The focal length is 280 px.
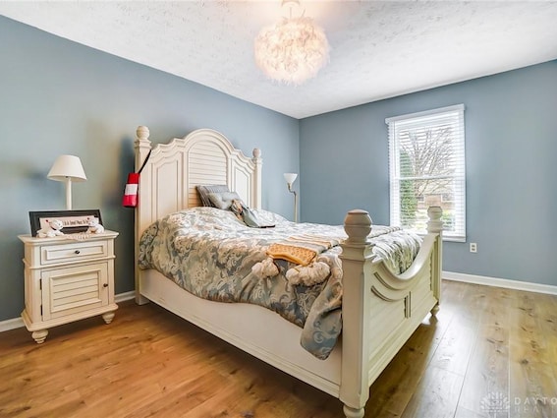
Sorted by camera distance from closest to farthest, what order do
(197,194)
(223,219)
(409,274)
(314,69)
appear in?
(409,274), (314,69), (223,219), (197,194)

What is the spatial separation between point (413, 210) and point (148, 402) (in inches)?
140

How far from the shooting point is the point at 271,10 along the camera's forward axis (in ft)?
6.81

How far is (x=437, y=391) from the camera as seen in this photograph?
56.8 inches

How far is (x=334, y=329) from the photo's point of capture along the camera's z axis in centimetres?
120

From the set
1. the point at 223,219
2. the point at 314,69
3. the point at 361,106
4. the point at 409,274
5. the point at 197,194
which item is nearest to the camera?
the point at 409,274

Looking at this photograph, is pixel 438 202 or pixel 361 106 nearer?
pixel 438 202

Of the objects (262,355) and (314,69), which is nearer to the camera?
(262,355)

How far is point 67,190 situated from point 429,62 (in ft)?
11.8

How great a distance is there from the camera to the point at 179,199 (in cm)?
301

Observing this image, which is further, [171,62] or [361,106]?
[361,106]

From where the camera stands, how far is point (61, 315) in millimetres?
2015

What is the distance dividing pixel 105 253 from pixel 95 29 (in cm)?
186

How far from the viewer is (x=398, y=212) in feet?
12.8

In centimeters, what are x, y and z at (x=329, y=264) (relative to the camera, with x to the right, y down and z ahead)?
(24, 26, 131)

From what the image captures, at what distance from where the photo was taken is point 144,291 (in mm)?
2673

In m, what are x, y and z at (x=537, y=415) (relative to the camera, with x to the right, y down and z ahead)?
(1.18, 0.94, 1.29)

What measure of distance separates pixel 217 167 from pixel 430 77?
2710 mm

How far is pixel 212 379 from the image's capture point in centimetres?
155

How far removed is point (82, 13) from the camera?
6.94 feet

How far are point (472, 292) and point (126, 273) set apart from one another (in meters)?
3.61

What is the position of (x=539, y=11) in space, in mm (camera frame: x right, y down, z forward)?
(1978, -1495, 2141)

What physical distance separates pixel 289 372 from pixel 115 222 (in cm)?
222
